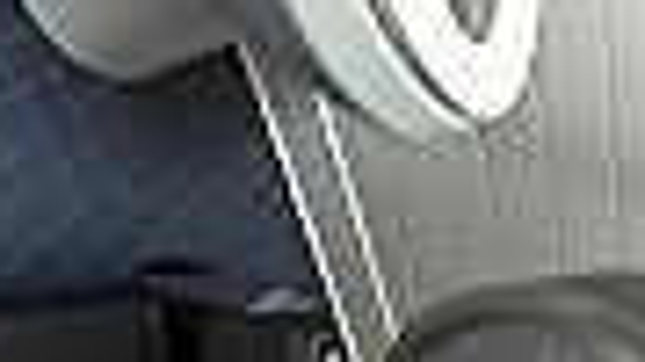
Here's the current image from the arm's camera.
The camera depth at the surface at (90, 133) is 77 cm.
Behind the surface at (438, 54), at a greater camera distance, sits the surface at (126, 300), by 9 cm.
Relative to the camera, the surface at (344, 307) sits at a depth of 118 cm.
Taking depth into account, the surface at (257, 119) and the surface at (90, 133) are 31 cm apart.
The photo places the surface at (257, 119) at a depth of 102 cm.
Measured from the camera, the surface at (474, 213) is 94 cm away.
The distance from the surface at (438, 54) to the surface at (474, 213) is 50 cm.
